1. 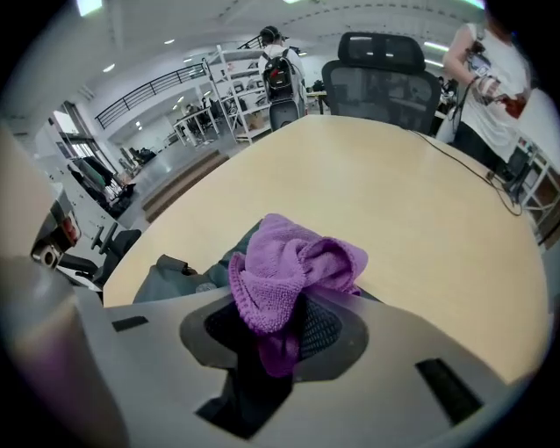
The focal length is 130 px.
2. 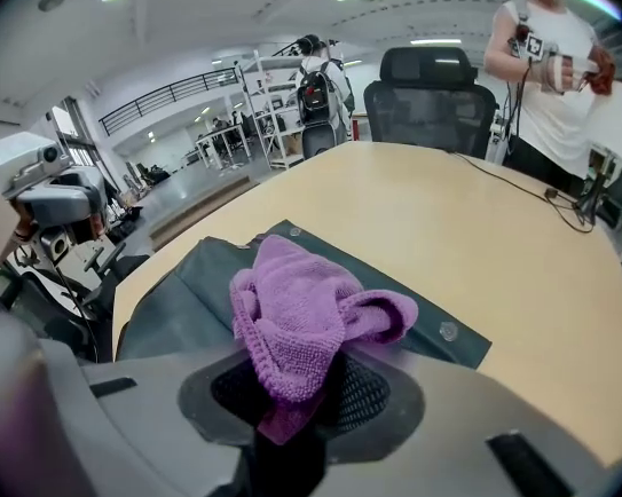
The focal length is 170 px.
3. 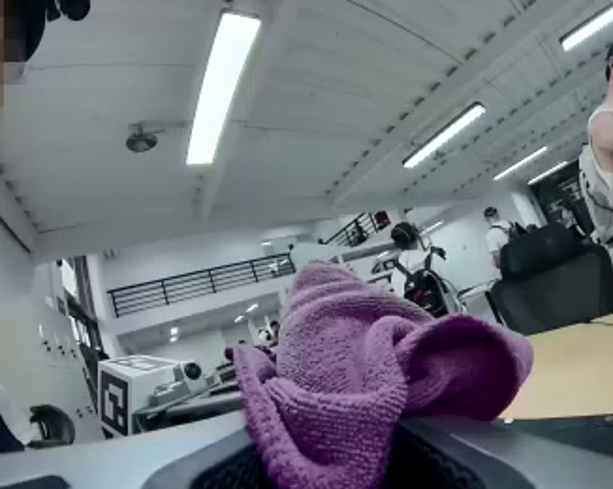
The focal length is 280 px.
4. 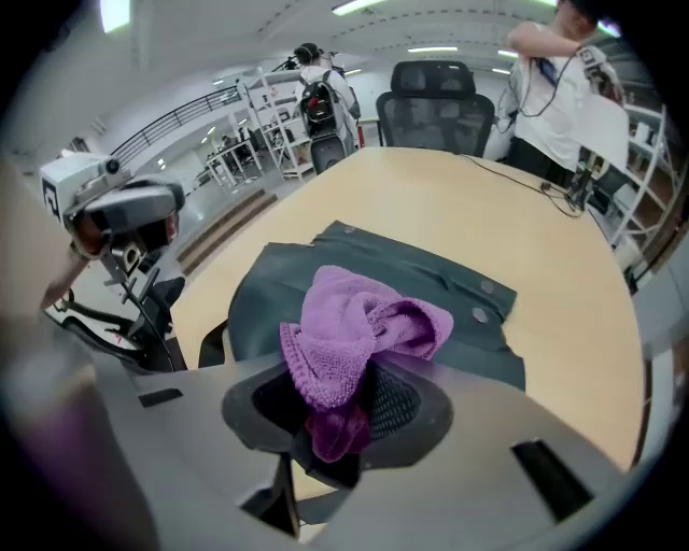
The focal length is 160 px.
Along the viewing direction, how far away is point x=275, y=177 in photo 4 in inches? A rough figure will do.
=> 118 inches.
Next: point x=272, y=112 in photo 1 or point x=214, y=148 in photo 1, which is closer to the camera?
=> Point x=272, y=112 in photo 1.
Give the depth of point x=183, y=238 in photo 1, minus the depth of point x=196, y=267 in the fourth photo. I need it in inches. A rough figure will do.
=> -68 inches.
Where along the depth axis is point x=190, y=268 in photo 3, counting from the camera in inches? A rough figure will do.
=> 180 inches.
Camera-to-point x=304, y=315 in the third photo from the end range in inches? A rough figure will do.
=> 4 inches.
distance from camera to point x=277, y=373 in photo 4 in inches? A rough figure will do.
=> 3 inches.
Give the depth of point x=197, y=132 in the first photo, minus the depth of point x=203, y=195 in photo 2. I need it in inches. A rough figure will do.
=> 26 inches.
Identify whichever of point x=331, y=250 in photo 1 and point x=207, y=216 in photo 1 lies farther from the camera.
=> Point x=207, y=216 in photo 1.
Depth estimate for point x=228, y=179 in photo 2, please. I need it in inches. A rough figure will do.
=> 116 inches.
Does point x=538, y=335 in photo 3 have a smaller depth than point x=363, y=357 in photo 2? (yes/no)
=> No.
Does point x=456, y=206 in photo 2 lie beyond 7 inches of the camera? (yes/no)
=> Yes.
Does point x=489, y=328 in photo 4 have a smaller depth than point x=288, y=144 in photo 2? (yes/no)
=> Yes.
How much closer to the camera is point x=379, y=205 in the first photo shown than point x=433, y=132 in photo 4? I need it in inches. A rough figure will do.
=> 14 inches.
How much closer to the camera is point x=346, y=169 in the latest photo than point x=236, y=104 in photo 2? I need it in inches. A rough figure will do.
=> 131 inches.
